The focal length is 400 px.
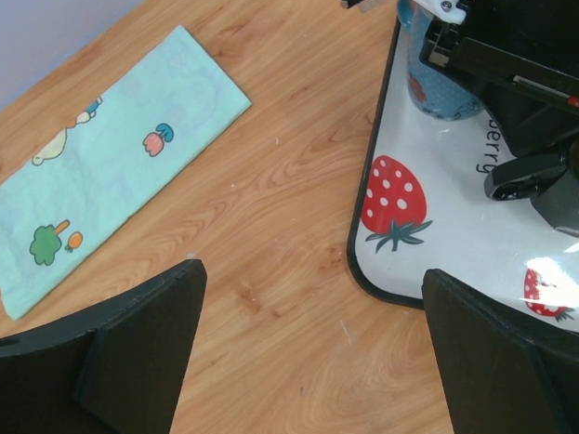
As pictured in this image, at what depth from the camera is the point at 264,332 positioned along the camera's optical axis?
0.37 m

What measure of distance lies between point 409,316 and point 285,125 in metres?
0.22

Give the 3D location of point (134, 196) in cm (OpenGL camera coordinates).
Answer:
(-16.9, 2.2, -44.9)

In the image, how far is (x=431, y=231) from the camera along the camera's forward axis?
13.26 inches

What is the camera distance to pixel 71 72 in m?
0.55

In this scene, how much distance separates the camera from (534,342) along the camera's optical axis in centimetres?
7.5

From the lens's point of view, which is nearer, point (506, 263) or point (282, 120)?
point (506, 263)

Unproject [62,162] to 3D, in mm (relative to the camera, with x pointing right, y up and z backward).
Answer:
(-269, 65, -490)

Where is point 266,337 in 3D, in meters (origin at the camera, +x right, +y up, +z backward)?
(-0.021, -0.110, -0.366)

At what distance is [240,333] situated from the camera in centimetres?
37.5

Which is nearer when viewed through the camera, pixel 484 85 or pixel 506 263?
pixel 484 85

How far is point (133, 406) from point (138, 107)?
44.0cm

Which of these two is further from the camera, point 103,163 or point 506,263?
point 103,163

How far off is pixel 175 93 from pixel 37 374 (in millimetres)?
442

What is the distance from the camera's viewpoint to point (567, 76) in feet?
0.60

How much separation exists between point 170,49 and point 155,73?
0.111ft

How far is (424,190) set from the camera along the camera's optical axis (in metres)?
0.35

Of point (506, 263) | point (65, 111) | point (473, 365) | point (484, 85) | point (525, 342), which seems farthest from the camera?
point (65, 111)

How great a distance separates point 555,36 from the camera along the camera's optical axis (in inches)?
7.02

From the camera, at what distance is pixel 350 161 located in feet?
1.25

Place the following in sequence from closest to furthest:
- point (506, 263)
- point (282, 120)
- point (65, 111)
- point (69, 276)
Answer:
point (506, 263) → point (282, 120) → point (69, 276) → point (65, 111)

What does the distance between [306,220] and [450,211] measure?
5.12 inches

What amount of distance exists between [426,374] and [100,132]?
434 millimetres
